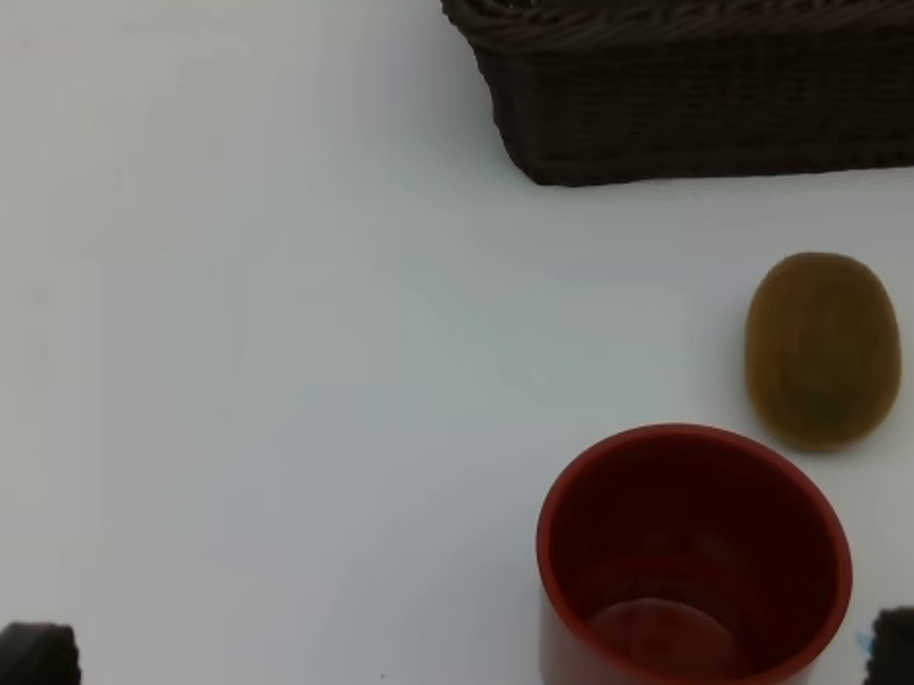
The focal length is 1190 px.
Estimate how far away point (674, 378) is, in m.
0.481
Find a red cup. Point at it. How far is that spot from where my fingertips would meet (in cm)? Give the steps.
Where the fingertips would meet: pixel (472, 654), depth ≈ 12.4 cm
Red cup: pixel (695, 612), depth ≈ 39.9 cm
Forward = object depth - fingertip depth = 39.9 - 12.4 = 27.5 cm
Right of the fingertips ≈ 8.2 cm
Down from the fingertips ≈ 5.3 cm
Straight-line distance = √(forward² + right² + down²) = √(27.5² + 8.2² + 5.3²) = 29.2 cm
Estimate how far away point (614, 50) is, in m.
0.469
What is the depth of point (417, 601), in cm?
41.9
